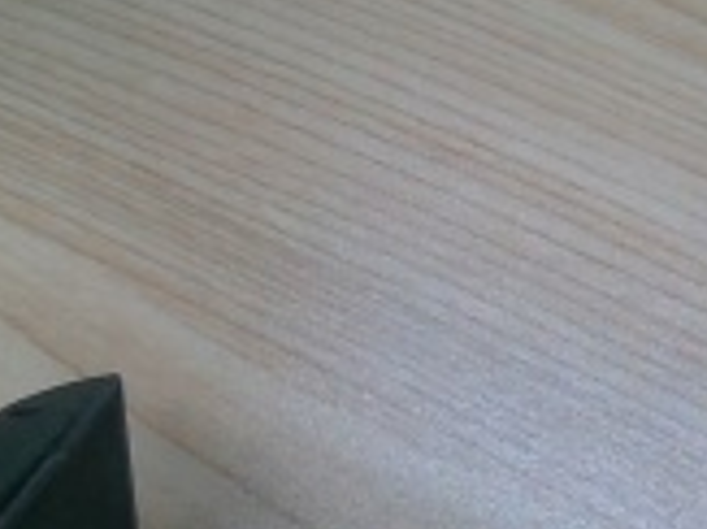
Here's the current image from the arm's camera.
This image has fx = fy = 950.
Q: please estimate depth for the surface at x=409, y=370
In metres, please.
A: 0.113 m
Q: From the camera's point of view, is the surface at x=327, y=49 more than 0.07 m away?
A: yes
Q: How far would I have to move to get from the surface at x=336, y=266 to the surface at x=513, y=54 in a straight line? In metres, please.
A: 0.045 m
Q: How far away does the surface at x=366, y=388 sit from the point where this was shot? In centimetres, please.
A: 11.2 cm
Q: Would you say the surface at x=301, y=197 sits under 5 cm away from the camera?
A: no
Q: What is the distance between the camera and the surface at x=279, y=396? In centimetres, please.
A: 11.2 cm
